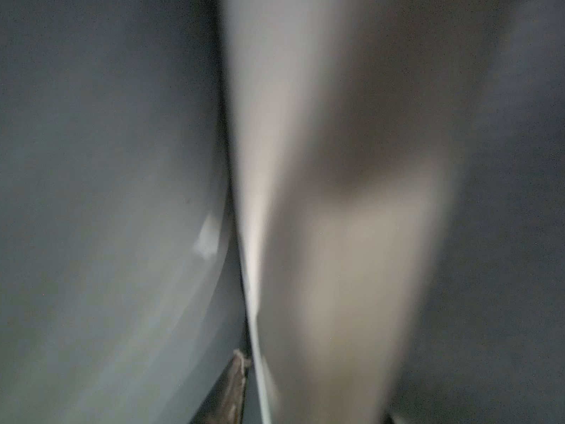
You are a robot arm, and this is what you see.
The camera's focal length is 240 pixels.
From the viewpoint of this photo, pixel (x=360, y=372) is 4 in away.
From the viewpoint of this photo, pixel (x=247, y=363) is 4 in away.
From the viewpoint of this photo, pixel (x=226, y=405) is 3 in away.
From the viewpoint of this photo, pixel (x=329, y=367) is 5 in away.
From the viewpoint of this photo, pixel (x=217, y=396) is 3 in away.
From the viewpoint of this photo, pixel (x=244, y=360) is 4 in away.
